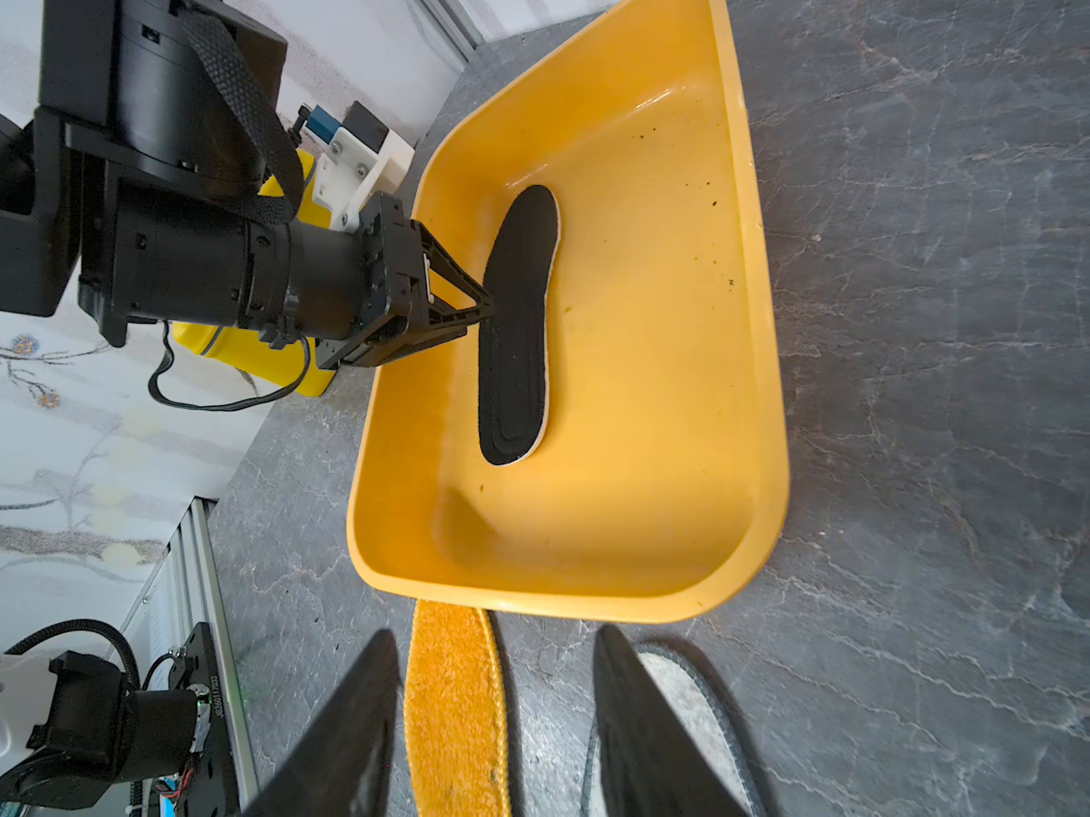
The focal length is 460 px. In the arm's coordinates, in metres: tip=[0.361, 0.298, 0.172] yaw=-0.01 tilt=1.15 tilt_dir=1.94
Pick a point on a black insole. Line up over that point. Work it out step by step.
Black insole: at (511, 335)
Going straight down, the gripper lands at: (722, 682)
Error right in the picture ≈ -0.091 m
Error up in the picture ≈ 0.208 m
Picture right, in the arm's axes = (cos(yaw), sin(yaw)) = (cos(-0.01), sin(-0.01)) = (1.000, -0.010)
Picture up, in the arm's axes = (-sin(yaw), cos(yaw)) = (0.010, 1.000)
Move = error right * picture right + error up * picture up = -0.091 * (1.000, -0.010) + 0.208 * (0.010, 1.000) = (-0.089, 0.209) m
New position = tip + move = (0.361, 0.298) + (-0.089, 0.209) = (0.272, 0.507) m
Distance to move = sqrt((-0.089)^2 + 0.209^2) = 0.227 m
Lined up before moving (within 0.02 m)? 0.227 >= 0.02, so no
